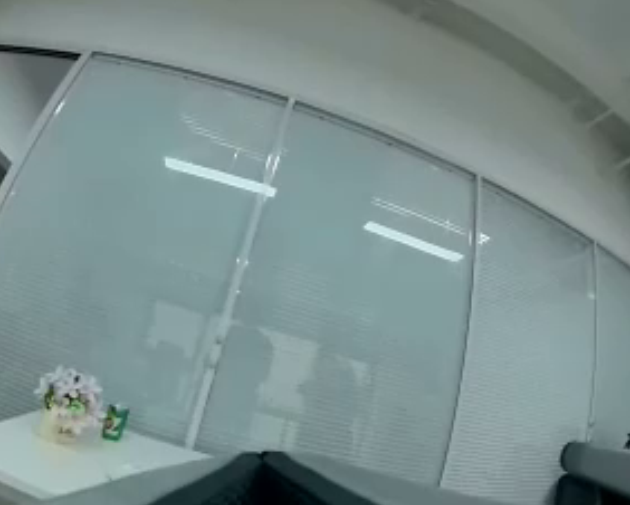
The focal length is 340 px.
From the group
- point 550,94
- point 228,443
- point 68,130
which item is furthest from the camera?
point 550,94

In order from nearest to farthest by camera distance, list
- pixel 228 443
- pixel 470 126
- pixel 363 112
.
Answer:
pixel 228 443 → pixel 363 112 → pixel 470 126

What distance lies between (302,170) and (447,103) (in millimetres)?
1121

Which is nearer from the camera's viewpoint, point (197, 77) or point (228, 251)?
point (228, 251)

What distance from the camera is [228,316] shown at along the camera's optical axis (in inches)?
48.55

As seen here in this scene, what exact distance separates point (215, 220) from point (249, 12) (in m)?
1.367

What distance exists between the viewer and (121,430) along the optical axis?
82.9 cm

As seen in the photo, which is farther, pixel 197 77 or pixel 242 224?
pixel 197 77

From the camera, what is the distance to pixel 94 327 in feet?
3.526

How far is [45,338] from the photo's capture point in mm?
1000

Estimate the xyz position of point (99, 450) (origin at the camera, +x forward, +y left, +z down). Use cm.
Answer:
(68.0, 55.9, 51.8)

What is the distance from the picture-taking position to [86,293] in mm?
1100

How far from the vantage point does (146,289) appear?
1.178 meters

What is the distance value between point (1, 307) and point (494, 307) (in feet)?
7.337

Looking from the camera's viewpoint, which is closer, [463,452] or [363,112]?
[463,452]

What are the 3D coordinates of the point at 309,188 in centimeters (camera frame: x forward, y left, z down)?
(151.2, 2.2, -28.6)

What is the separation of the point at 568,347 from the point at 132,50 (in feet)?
9.499

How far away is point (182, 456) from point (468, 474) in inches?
50.46

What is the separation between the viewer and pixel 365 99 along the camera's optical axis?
70.32 inches

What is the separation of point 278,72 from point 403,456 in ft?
6.326

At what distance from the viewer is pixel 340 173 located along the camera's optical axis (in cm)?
158.6

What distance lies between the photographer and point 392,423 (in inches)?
51.09

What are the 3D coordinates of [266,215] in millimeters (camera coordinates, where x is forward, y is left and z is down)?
(1410, 200, -158)
